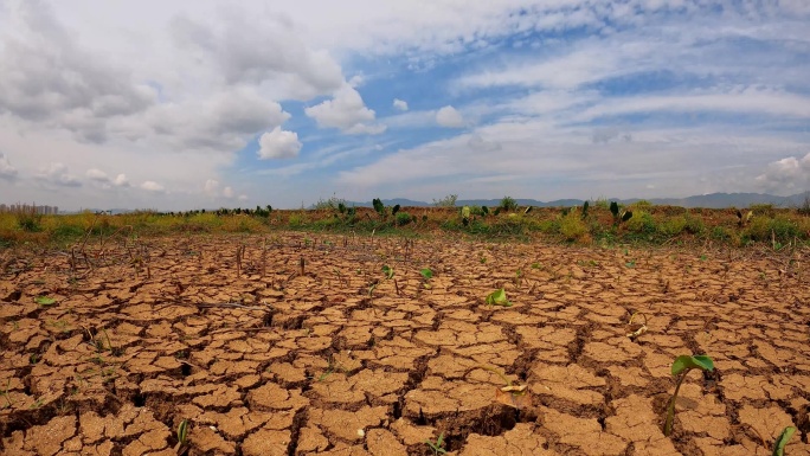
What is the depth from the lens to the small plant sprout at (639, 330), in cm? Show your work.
Opposite edges: (646, 318), (630, 339)
True span across the line of sight ≈ 15.4 cm
Span in pixels = √((646 − 630)² + (339 − 318)²) = 26 px
Focal length ≈ 480 px
Depth = focal length × true span / span in pixels = 480 × 15.4 / 26 = 284.3 cm
